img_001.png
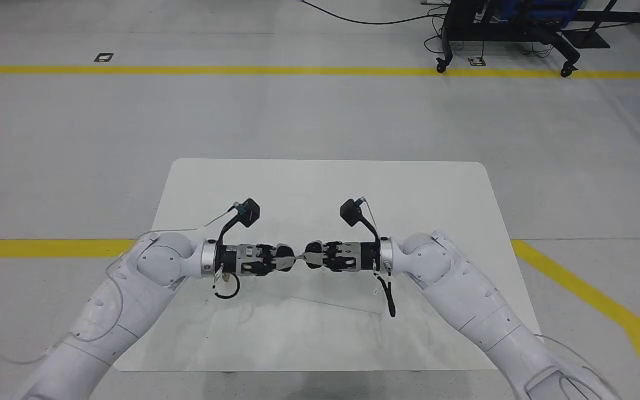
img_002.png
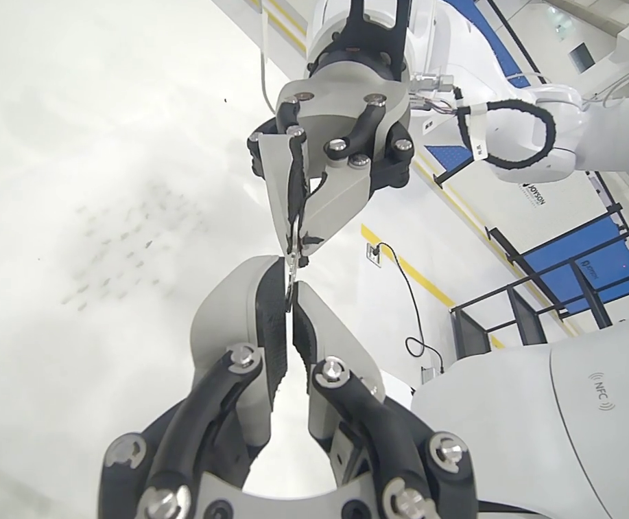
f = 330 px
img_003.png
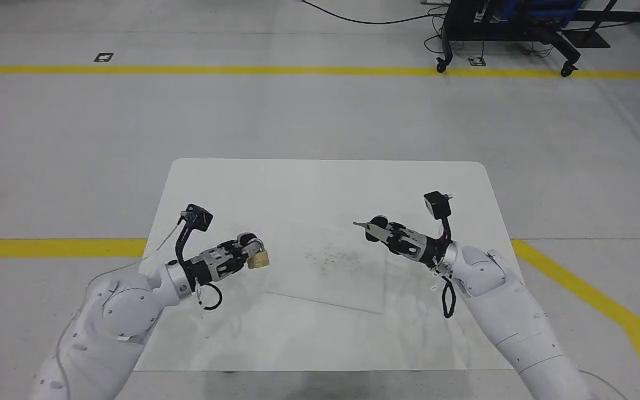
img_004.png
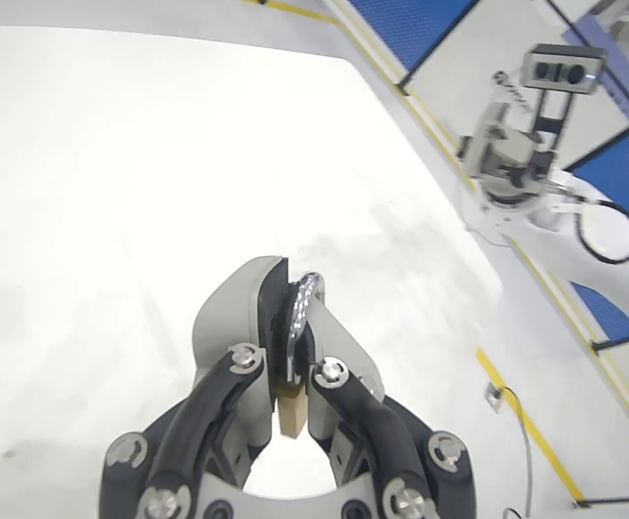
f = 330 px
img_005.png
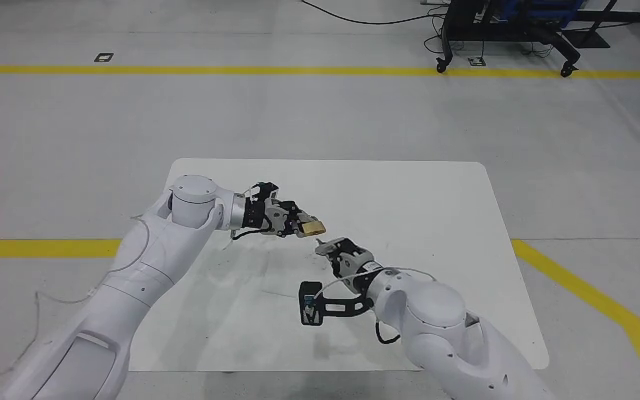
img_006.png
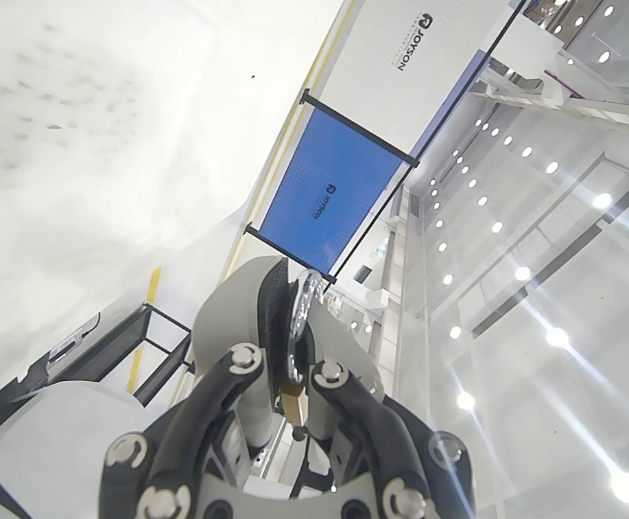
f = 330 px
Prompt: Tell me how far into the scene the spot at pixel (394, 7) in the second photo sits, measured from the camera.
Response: 8.0 in.

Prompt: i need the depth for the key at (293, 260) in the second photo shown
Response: 5.6 in.

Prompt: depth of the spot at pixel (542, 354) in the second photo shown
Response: 15.4 in.

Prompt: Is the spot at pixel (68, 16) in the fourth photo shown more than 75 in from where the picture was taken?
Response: No.

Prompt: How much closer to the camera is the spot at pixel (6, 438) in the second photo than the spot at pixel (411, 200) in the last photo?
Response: 443.2 in.

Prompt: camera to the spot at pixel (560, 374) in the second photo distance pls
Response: 13.8 in.

